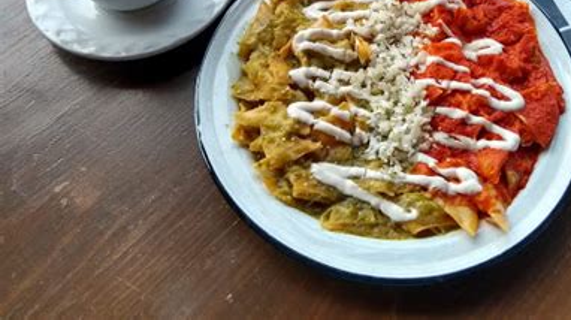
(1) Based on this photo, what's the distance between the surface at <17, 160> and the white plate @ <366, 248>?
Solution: The distance is about 244 millimetres.
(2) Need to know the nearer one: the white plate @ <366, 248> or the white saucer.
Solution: Closer: the white plate
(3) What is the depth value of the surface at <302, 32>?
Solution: 735 millimetres.
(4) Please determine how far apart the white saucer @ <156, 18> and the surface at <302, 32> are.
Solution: They're about 116 millimetres apart.
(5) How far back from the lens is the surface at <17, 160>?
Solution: The surface at <17, 160> sits about 731 millimetres away.
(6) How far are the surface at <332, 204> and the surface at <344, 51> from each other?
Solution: ~106 millimetres
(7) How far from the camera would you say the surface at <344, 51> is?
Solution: 733 millimetres or so.
